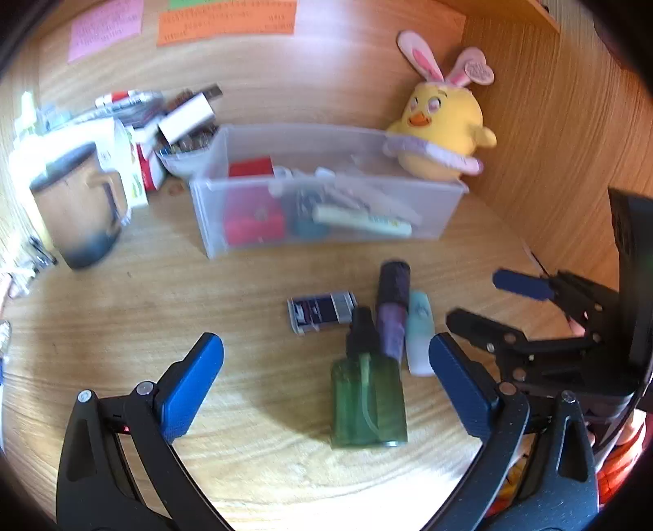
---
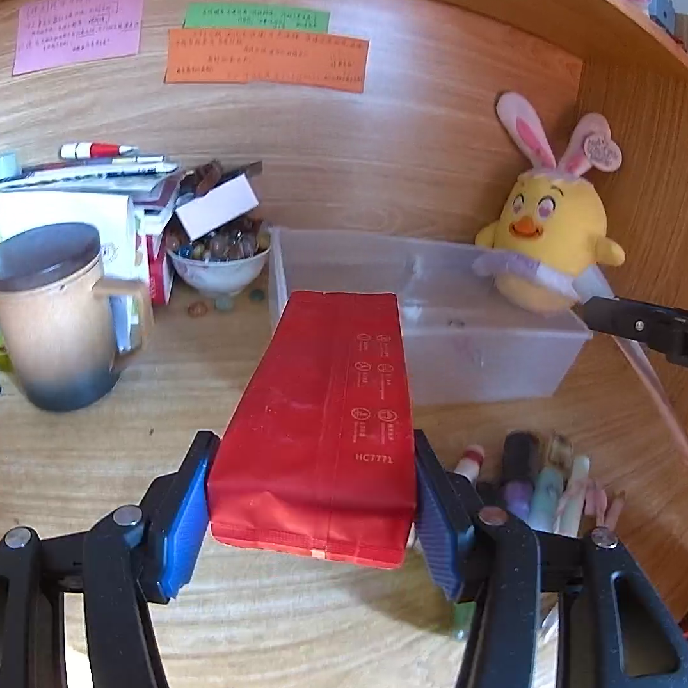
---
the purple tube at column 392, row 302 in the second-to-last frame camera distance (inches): 6.8
